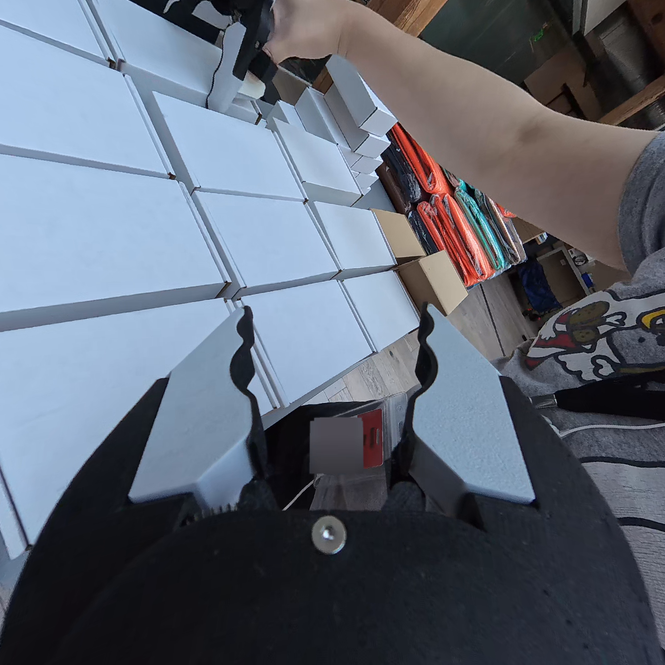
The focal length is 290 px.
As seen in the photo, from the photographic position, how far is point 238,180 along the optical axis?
0.320 m

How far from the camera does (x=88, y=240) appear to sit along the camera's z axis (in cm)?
19.9

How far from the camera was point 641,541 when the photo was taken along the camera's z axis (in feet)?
0.536

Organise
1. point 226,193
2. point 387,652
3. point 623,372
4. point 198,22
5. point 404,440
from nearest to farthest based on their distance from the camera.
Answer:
1. point 387,652
2. point 404,440
3. point 623,372
4. point 226,193
5. point 198,22

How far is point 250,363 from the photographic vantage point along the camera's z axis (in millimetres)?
107

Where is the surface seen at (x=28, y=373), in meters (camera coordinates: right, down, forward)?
(-0.158, 0.021, 0.156)

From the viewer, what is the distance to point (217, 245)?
0.273m

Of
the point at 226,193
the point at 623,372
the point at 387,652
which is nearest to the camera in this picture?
the point at 387,652

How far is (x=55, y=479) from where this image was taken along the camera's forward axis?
0.148 meters

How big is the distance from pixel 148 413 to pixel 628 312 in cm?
33.4

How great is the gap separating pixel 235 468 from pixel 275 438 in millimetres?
520

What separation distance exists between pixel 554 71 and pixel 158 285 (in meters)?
7.110

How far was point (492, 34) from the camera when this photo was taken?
134.51 inches

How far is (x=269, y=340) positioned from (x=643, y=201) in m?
0.346

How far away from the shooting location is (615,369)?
0.741 ft

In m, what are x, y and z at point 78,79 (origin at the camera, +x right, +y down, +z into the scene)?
(-0.202, -0.202, 0.236)

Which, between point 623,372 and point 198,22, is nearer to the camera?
point 623,372

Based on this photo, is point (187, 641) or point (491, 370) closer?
point (187, 641)

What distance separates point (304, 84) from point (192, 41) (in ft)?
10.790

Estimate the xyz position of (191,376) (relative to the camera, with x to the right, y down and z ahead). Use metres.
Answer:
(-0.043, 0.013, 0.091)

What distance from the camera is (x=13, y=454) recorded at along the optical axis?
0.142 meters

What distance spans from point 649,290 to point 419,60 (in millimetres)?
311
